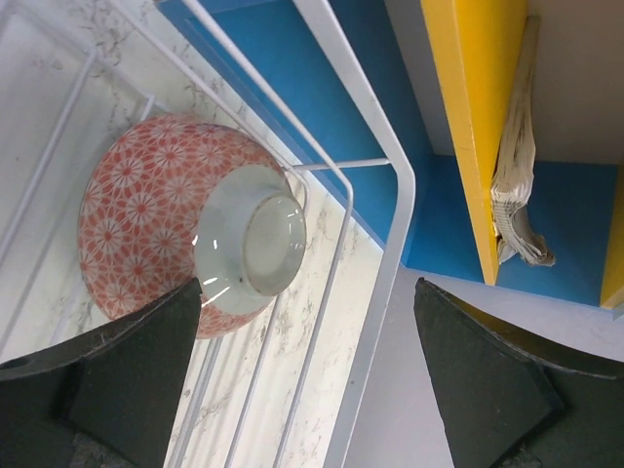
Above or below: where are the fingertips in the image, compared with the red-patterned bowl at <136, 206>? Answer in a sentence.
In the image, the fingertips are below the red-patterned bowl at <136, 206>.
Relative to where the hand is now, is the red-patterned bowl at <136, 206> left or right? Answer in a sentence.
Relative to my fingers, the red-patterned bowl at <136, 206> is on my left.
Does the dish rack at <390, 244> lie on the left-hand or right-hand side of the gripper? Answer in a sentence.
With the gripper as reference, the dish rack at <390, 244> sits to the right.
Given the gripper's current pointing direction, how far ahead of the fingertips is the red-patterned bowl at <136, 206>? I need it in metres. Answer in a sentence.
The approach-axis offset between the TCP and the red-patterned bowl at <136, 206> is 0.026 m.
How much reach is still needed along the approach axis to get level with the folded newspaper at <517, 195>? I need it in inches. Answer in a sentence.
Along the gripper's pointing direction, the folded newspaper at <517, 195> lies ahead of the fingertips by 5.7 in.
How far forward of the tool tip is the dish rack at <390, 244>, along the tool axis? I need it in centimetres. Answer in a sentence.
Looking down the gripper's axis, the fingertips are behind the dish rack at <390, 244> by 6.0 cm.
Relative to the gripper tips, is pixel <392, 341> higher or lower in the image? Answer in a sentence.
Pixel <392, 341> is lower in the image.
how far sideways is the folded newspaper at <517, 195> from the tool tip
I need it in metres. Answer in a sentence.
The left/right gap between the gripper fingers and the folded newspaper at <517, 195> measures 0.173 m right.
